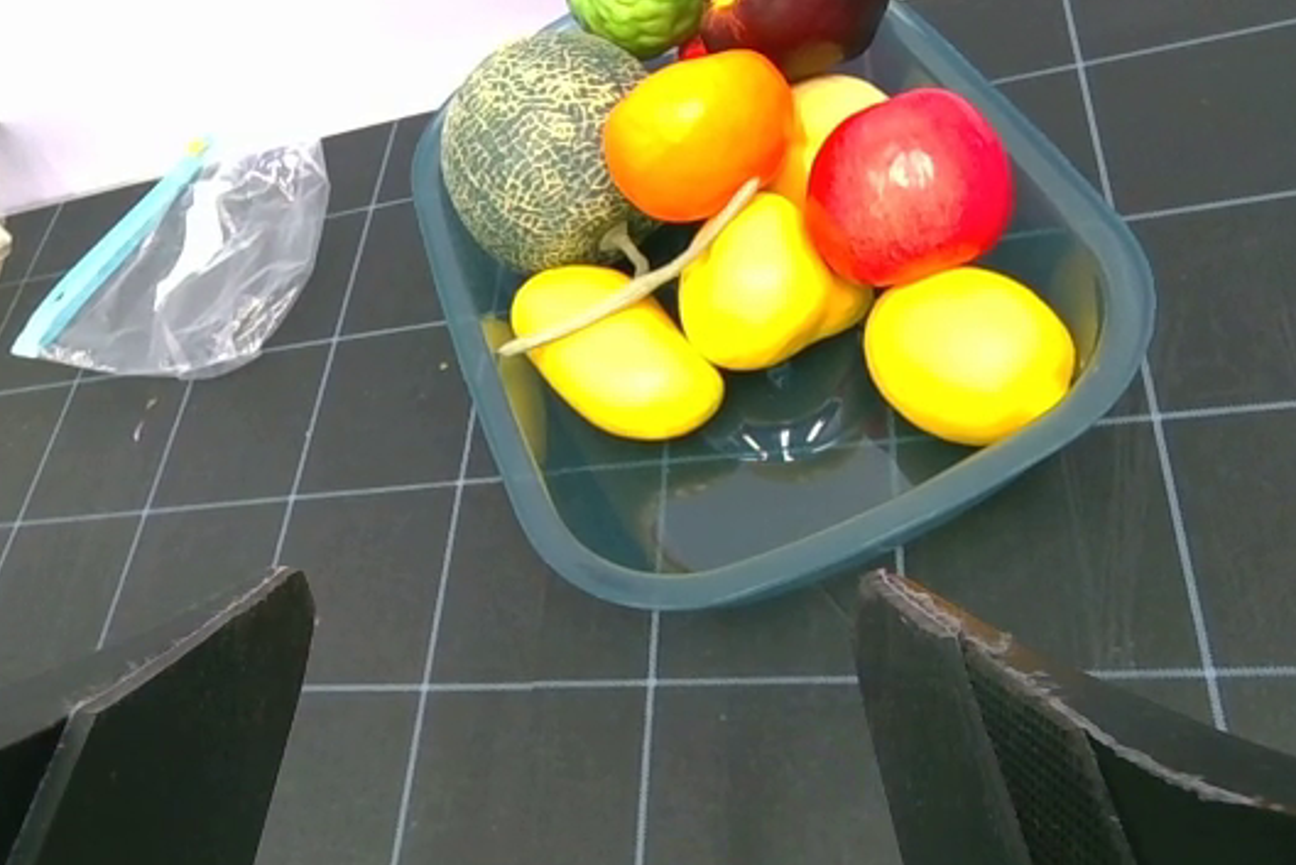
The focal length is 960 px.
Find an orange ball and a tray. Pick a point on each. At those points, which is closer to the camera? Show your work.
Orange ball: at (701, 128), depth ≈ 38.3 cm
Tray: at (804, 479), depth ≈ 42.8 cm
Depths: 38.3 < 42.8
Closer to the camera: orange ball
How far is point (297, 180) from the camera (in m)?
0.63
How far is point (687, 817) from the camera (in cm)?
37.5
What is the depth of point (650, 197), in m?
0.41
